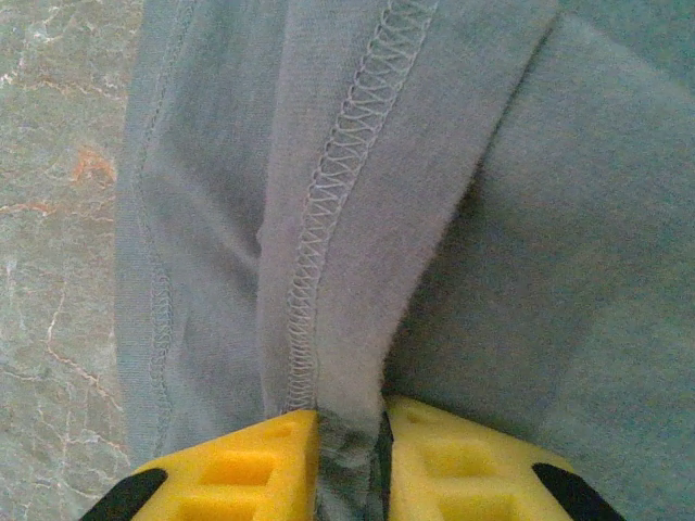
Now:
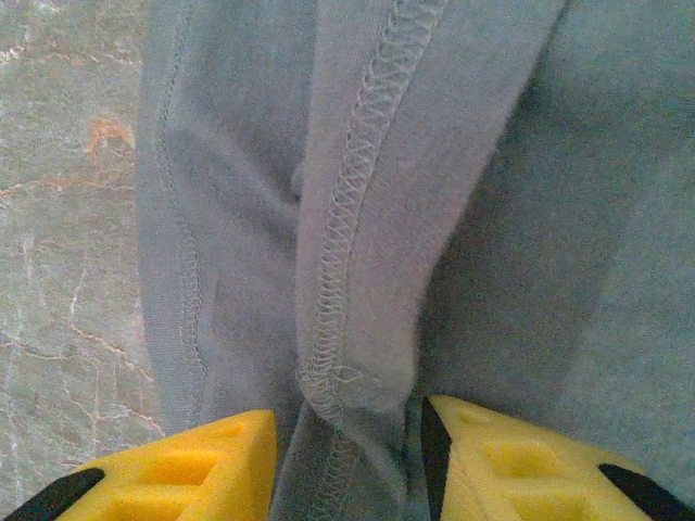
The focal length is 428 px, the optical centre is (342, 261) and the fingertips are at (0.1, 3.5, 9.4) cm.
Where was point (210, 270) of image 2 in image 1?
[180, 308]
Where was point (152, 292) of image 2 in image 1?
[126, 324]
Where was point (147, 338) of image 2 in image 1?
[118, 368]
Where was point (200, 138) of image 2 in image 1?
[176, 182]
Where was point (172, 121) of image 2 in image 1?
[152, 160]
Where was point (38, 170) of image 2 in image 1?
[25, 194]
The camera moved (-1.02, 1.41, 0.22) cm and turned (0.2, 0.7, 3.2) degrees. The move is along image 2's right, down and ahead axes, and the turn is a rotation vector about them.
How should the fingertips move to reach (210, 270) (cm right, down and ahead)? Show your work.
Match in image 1: (180, 308)
Lens distortion: small
Corrected for the turn = (180, 308) rotated by (-0.2, -0.7, -3.2) degrees = (177, 319)
Disparity in y = 319 - 270 = 49 px
Pixels from centre = 319 - 261 = 58 px
Depth = (focal length * move down - pixels from centre * move ahead) / disparity = (428 * 1.41 - 58 * 0.22) / 49 = (603.48 - 12.76) / 49 = 590.72 / 49 = 12.1 cm
Right of the camera = (x - centre x) * depth / focal length = (210 - 342) * 12.1 / 428 = -3.7 cm
Down from the camera = (y - centre y) * depth / focal length = (270 - 261) * 12.1 / 428 = 0.3 cm
From the fingertips = (right, down, depth) - fingertips = (-3.7, 0.3, 12.1) - (0.1, 3.5, 9.4) = (-3.8, -3.2, 2.7) cm
Between the fingers? no
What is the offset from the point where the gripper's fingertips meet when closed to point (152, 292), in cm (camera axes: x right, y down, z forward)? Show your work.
Match in image 1: (126, 324)
Lens distortion: small
Corrected for the turn = (126, 324) rotated by (-0.2, -0.7, -3.2) degrees = (123, 338)
Disparity in y = 338 - 292 = 46 px
Pixels from centre = 338 - 261 = 77 px
Depth = (focal length * move down - pixels from centre * move ahead) / disparity = (428 * 1.41 - 77 * 0.22) / 46 = (603.48 - 16.94) / 46 = 586.54 / 46 = 12.8 cm
Right of the camera = (x - centre x) * depth / focal length = (152 - 342) * 12.8 / 428 = -5.7 cm
Down from the camera = (y - centre y) * depth / focal length = (292 - 261) * 12.8 / 428 = 0.9 cm
From the fingertips = (right, down, depth) - fingertips = (-5.7, 0.9, 12.8) - (0.1, 3.5, 9.4) = (-5.8, -2.6, 3.4) cm
Between the fingers? no
